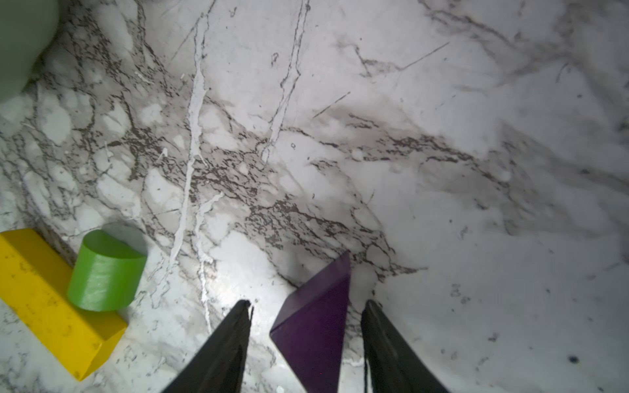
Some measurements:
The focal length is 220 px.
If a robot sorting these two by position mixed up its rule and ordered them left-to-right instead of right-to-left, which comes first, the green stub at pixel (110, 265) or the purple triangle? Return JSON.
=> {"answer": "the green stub"}
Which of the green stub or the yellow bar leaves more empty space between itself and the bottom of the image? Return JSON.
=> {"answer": "the green stub"}
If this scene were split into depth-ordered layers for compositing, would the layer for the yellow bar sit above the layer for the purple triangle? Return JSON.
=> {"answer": "no"}
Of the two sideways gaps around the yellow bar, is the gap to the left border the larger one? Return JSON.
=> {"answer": "no"}
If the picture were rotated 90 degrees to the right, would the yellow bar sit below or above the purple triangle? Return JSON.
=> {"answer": "above"}
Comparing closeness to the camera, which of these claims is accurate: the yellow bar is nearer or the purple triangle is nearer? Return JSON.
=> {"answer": "the purple triangle is nearer"}
